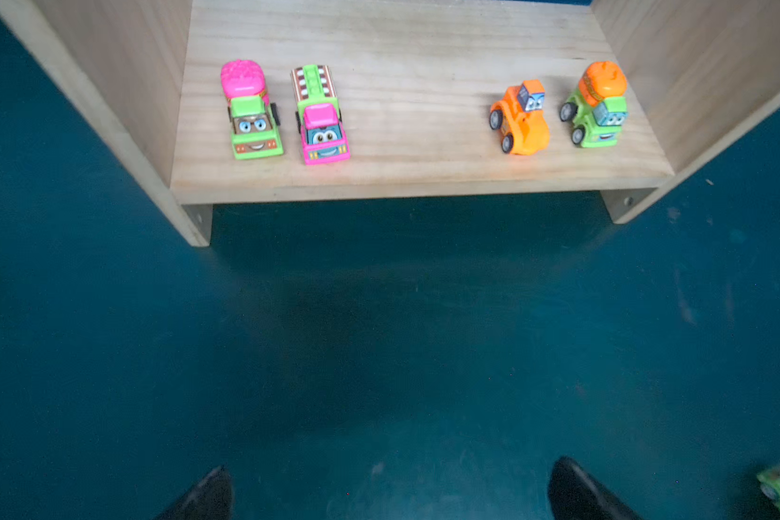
the orange car width, estimated (cm): 3.6
measured depth of the orange car (cm): 22.2
